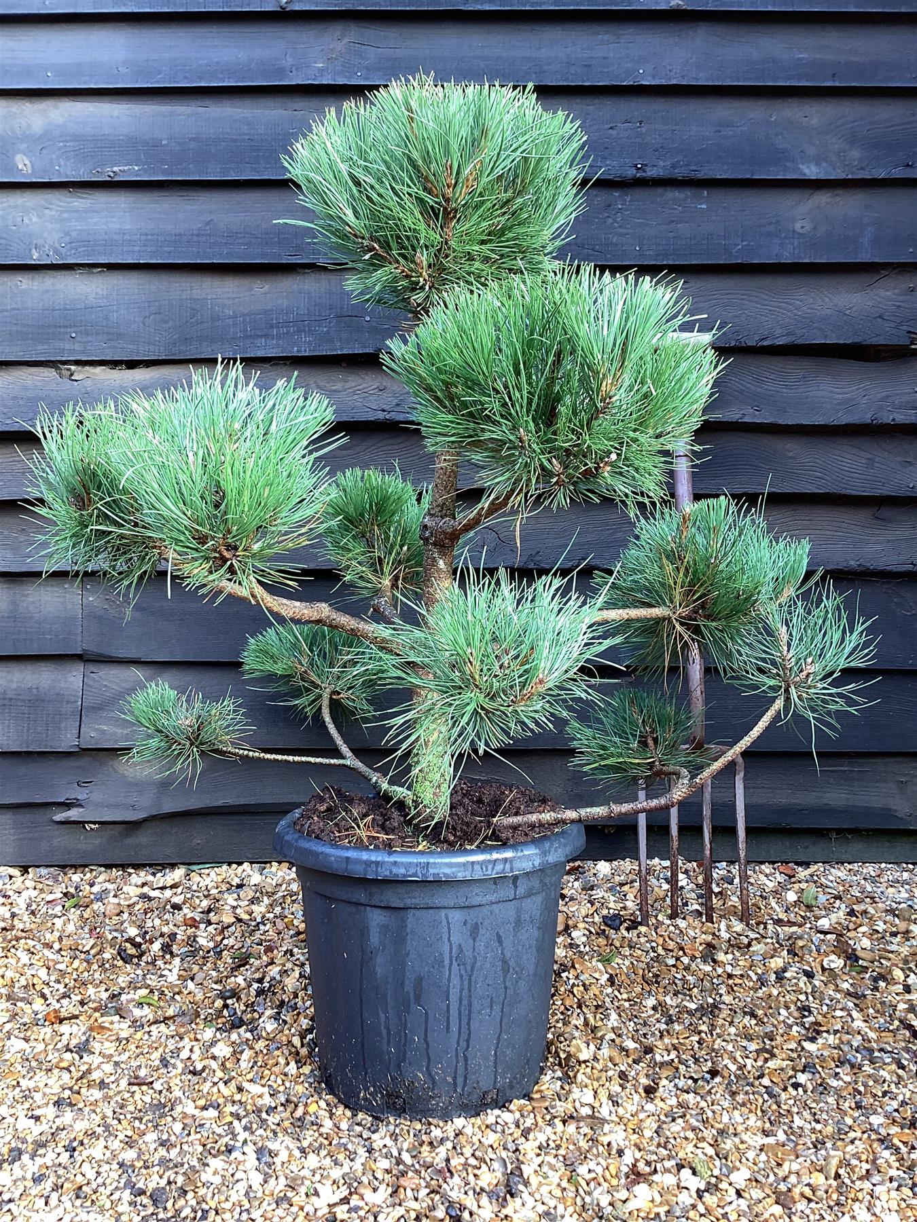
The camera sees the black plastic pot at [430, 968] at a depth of 203.7 centimetres.
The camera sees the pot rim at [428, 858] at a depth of 197.9 centimetres.
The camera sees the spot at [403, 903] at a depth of 201.8 centimetres.
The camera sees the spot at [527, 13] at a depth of 281.5 centimetres.
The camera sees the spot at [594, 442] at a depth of 173.0 centimetres.
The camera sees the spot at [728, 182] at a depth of 285.0 centimetres.
